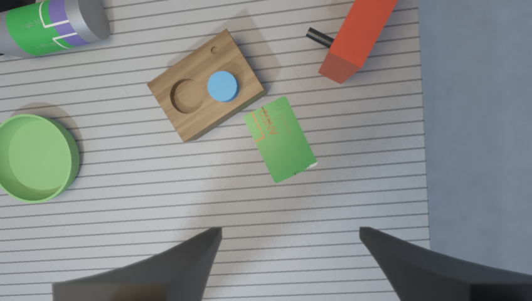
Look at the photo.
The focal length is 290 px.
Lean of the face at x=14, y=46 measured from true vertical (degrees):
43°
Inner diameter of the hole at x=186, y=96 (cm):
4 centimeters
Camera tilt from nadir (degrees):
7°
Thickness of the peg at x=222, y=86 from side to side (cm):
3 centimeters
